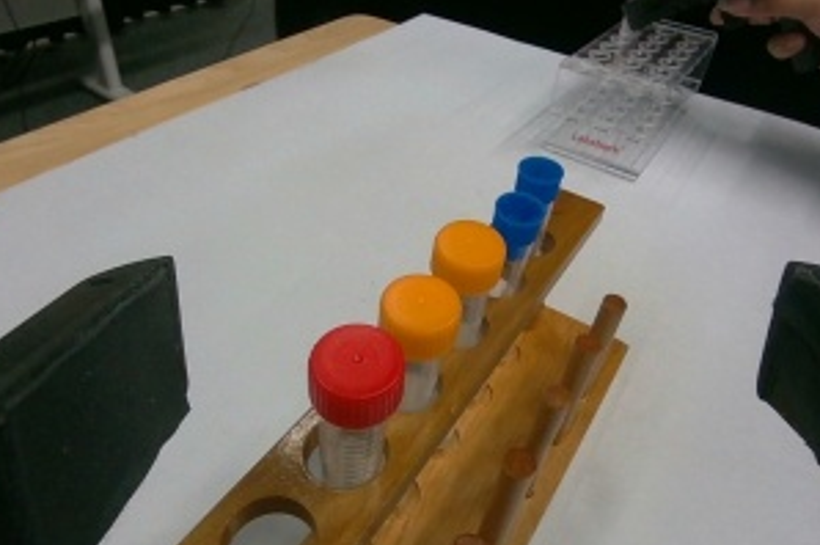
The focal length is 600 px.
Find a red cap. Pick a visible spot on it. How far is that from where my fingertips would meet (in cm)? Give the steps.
Where the fingertips would meet: at (466, 299), depth ~ 11.4 cm
Red cap: at (356, 353), depth ~ 12.8 cm
Forward = object depth - fingertip depth = 12.8 - 11.4 = 1.4 cm
Right of the fingertips ~ -2.2 cm
Down from the fingertips ~ 1.3 cm
Straight-line distance = sqrt(forward**2 + right**2 + down**2) = sqrt(1.4**2 + (-2.2)**2 + 1.3**2) = 2.9 cm
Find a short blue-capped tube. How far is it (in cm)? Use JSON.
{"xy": [518, 216], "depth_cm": 19.8}
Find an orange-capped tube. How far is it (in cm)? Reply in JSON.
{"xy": [422, 301], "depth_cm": 15.0}
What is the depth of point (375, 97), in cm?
52.9
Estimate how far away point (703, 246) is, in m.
0.39
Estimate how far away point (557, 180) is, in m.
0.21
